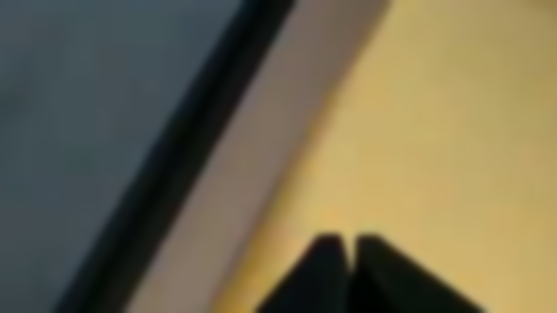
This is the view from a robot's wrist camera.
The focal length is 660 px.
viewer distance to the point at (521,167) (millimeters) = 224
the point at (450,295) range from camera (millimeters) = 81
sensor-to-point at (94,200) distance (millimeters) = 1030
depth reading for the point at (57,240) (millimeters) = 996
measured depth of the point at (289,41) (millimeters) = 258
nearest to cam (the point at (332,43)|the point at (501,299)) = point at (501,299)
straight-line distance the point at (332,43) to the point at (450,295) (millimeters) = 186
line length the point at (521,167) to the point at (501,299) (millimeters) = 50
